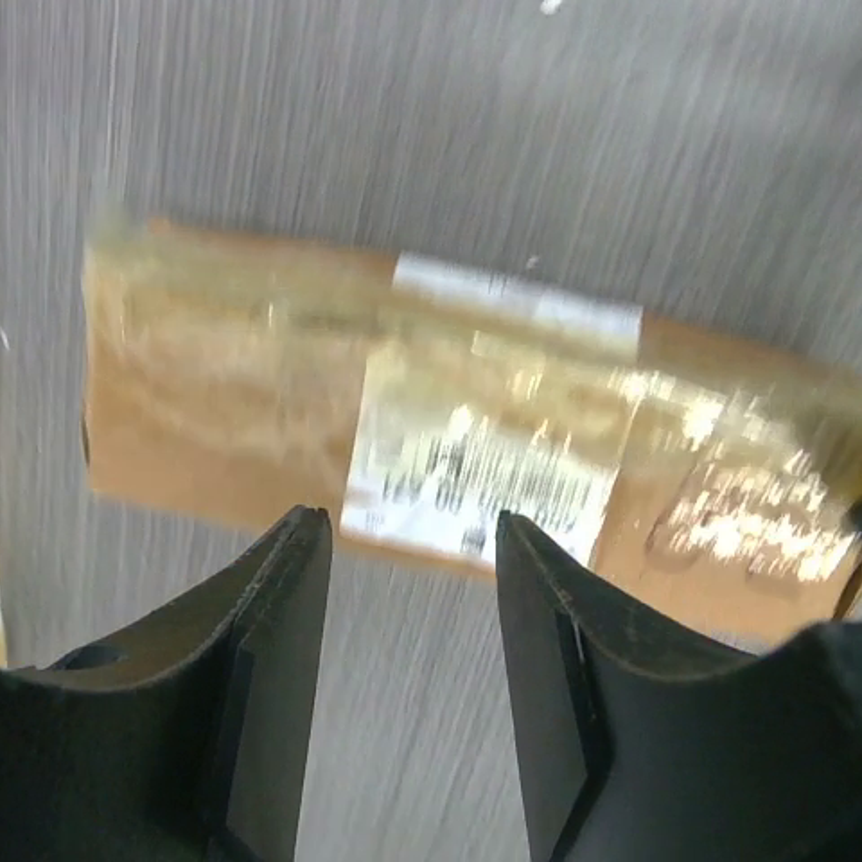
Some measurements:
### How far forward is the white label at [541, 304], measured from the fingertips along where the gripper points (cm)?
8.5 cm

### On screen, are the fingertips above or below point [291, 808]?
above

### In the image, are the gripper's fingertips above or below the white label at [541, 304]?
below

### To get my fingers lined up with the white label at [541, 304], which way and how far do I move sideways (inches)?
right by 1.5 in

